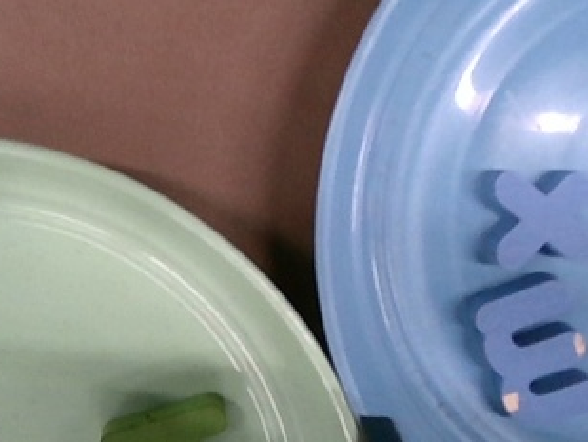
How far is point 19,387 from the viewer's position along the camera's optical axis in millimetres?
185

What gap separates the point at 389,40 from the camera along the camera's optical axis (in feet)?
0.53

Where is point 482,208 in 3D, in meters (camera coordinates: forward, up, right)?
(0.188, 0.003, 0.046)

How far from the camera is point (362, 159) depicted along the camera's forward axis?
16.8 centimetres

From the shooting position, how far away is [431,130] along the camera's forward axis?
0.18 metres

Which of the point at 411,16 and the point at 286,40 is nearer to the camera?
the point at 411,16

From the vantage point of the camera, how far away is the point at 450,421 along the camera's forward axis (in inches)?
7.49

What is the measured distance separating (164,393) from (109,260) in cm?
3.7

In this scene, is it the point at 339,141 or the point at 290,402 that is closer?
the point at 339,141

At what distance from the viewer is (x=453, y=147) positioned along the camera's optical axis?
0.18m

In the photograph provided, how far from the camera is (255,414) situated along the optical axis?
190mm

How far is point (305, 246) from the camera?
0.629 ft

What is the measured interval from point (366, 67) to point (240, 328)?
0.227 feet

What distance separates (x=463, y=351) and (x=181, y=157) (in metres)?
0.09

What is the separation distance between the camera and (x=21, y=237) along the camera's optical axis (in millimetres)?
177

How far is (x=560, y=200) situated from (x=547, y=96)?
0.03m

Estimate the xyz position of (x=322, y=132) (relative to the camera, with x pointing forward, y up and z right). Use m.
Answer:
(0.188, 0.023, 0.007)

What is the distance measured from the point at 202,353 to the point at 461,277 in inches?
2.66

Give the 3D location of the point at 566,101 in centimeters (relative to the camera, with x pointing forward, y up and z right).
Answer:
(18.7, 2.9, 6.6)

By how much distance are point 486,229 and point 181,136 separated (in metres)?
0.08

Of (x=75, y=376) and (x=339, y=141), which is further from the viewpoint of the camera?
(x=75, y=376)
